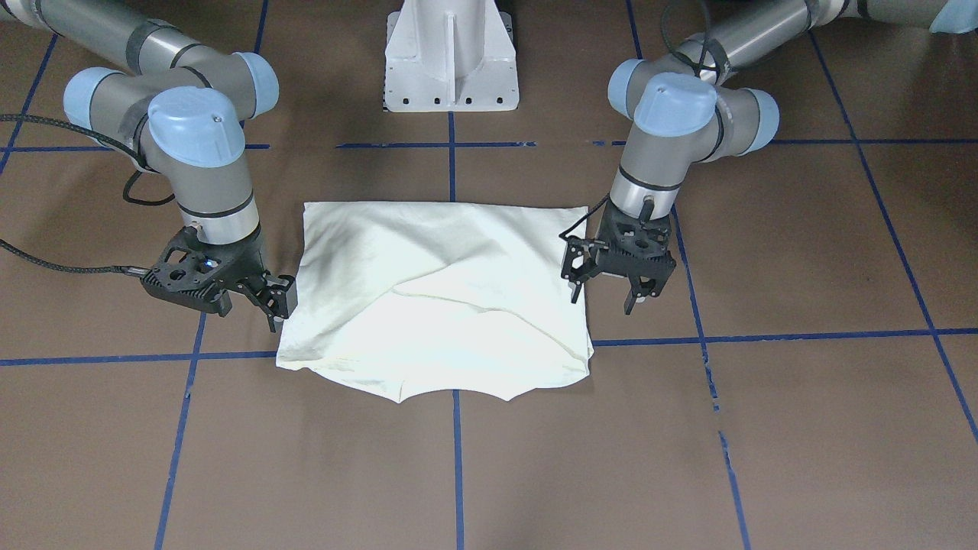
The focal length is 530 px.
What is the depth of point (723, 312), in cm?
88.1
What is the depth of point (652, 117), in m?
0.554
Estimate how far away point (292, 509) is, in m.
0.728
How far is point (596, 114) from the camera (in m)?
1.051
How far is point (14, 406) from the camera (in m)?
0.763
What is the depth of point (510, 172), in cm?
97.5
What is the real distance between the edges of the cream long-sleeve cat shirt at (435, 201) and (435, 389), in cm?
32.3
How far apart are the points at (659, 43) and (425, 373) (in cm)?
86.4
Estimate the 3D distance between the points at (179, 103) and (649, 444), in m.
0.726
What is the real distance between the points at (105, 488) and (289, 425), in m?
0.251
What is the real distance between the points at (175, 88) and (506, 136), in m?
0.617
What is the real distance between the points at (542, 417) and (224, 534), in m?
0.464
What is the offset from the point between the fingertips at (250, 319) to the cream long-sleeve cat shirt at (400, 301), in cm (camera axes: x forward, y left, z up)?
10.0, -19.0, 2.1
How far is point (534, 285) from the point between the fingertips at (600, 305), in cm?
13.3
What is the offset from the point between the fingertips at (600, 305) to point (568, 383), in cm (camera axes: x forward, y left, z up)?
4.8, 4.0, -12.1
